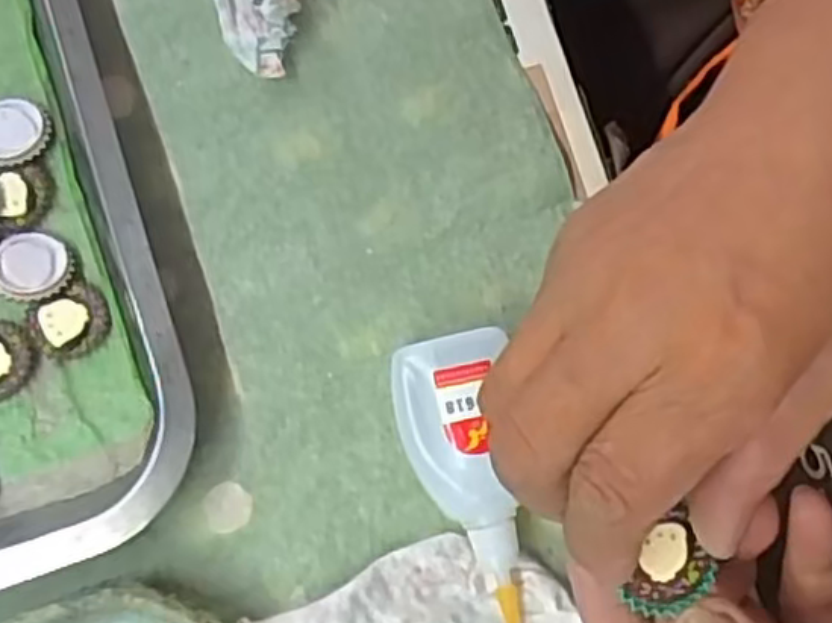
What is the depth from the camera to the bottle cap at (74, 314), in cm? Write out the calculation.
Edges: (38, 343), (107, 301)
Real size across the line of sight: about 2.9 cm
Size in pixels = sqrt((107 - 38)^2 + (343 - 301)^2) = 81 px
Focal length: about 960 px
Distance = focal length * real size / size in pixels = 960 * 2.9 / 81 = 34.4 cm
